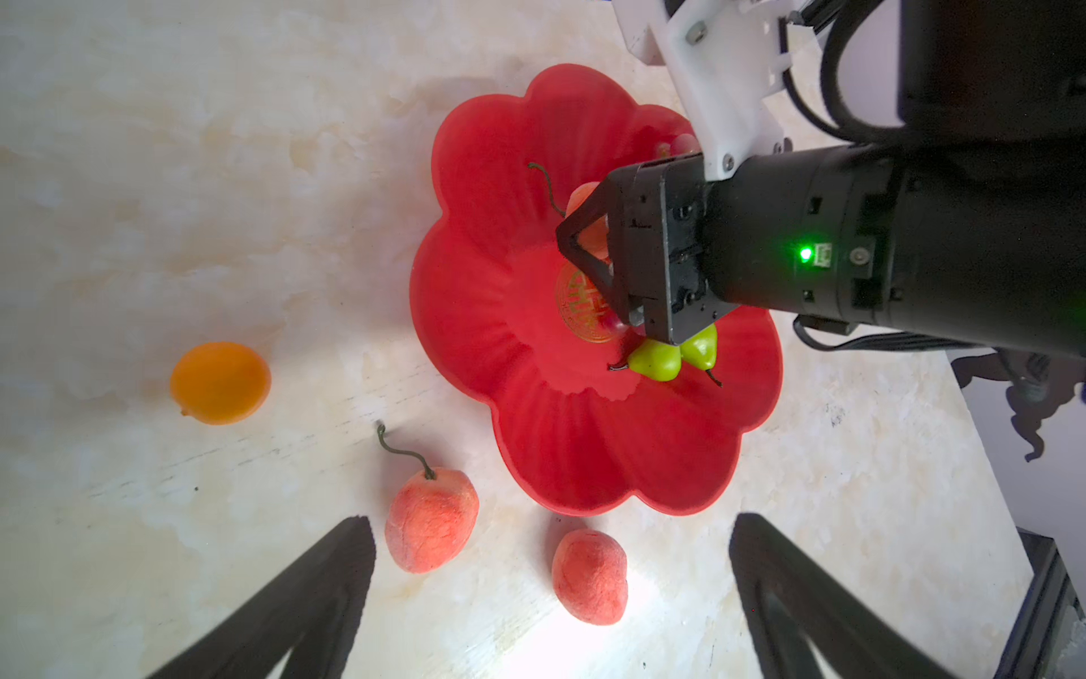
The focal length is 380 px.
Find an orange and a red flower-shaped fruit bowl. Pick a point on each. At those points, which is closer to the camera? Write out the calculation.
Orange: at (220, 380), depth ≈ 15.2 cm
Red flower-shaped fruit bowl: at (601, 434), depth ≈ 22.8 cm
Compare the depths: 15.2 < 22.8
Closer: orange
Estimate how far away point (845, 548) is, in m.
0.328
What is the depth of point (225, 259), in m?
0.183
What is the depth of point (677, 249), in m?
0.144
